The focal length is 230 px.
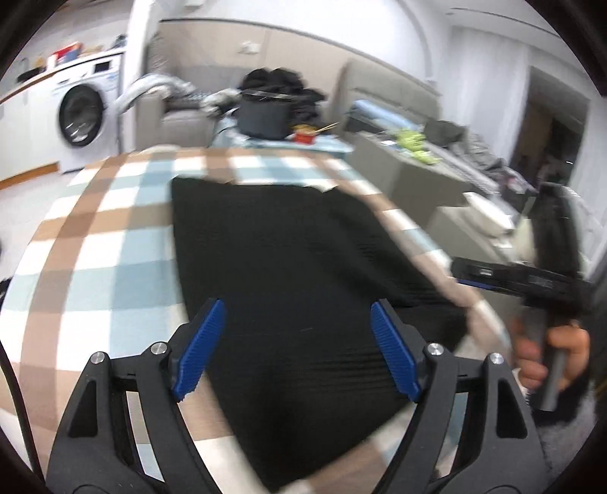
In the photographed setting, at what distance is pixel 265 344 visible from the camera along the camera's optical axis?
0.20 metres

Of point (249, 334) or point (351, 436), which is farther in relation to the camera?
point (249, 334)

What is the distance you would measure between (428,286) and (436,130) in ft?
10.45

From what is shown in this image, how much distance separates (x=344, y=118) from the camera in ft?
9.09

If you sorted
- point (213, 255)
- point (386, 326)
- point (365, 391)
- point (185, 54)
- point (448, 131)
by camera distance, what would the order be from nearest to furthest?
point (386, 326)
point (365, 391)
point (213, 255)
point (185, 54)
point (448, 131)

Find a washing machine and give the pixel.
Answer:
(82, 114)

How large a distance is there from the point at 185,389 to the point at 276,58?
9.475ft

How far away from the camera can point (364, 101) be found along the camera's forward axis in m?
2.61

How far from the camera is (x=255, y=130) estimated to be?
99.6 centimetres

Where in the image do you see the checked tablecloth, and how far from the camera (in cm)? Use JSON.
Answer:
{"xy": [103, 243], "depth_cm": 24.2}

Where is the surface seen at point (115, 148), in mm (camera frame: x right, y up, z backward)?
(-1480, 755, -1366)

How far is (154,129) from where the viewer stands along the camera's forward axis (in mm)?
1260

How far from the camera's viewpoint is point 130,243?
259 millimetres

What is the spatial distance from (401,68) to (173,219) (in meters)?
3.89

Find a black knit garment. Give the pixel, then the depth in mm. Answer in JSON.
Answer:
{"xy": [288, 266], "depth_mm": 278}

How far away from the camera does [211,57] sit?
1.71 m

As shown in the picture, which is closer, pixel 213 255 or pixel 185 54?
pixel 213 255

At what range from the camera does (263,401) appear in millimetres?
156

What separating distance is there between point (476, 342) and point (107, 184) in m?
0.71

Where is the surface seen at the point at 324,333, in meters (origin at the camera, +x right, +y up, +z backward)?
(0.028, -0.092, -0.218)
